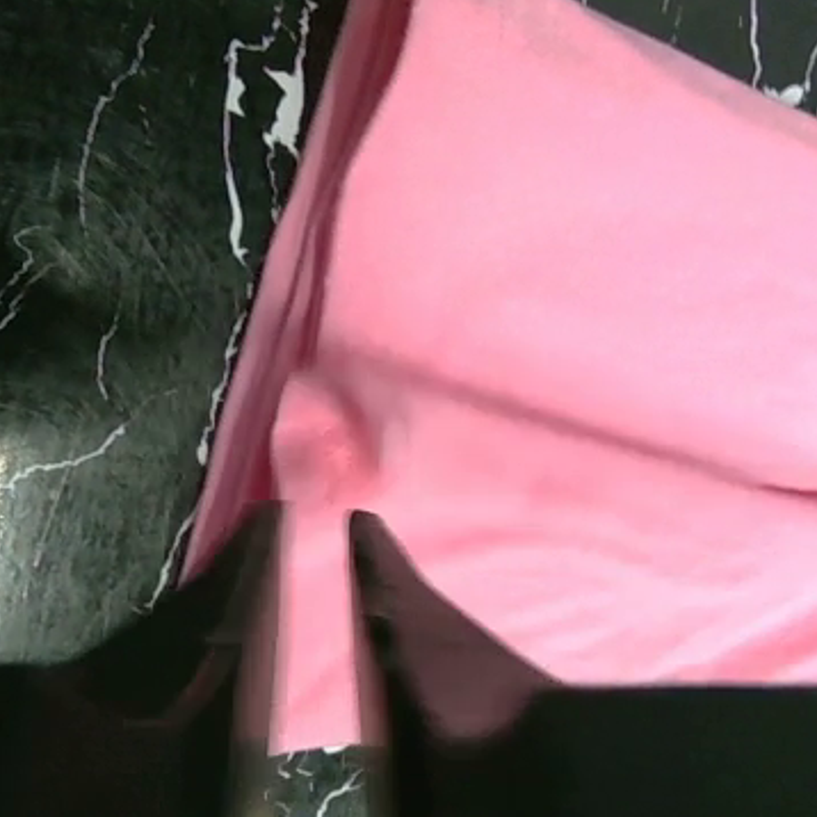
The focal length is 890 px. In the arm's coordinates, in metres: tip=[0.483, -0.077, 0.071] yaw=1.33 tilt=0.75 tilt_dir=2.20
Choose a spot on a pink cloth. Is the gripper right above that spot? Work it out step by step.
Pink cloth: at (681, 375)
Spot straight below the gripper: (181, 430)
Error right in the image: about 0.163 m
Error up in the image: about -0.007 m, ignoring height (the point only appears above the landing spot because of the viewpoint)
Image right, in the arm's axes = (cos(yaw), sin(yaw)) = (cos(1.33), sin(1.33)) = (0.238, 0.971)
Image up, in the arm's axes = (-sin(yaw), cos(yaw)) = (-0.971, 0.238)
Move = error right * image right + error up * image up = 0.163 * (0.238, 0.971) + (-0.007) * (-0.971, 0.238) = (0.046, 0.157) m
Goal = tip + move = (0.483, -0.077) + (0.046, 0.157) = (0.529, 0.080) m
Length of the move = sqrt(0.046^2 + 0.157^2) = 0.164 m
Lined up (within 0.02 m)? 0.164 >= 0.02, so no
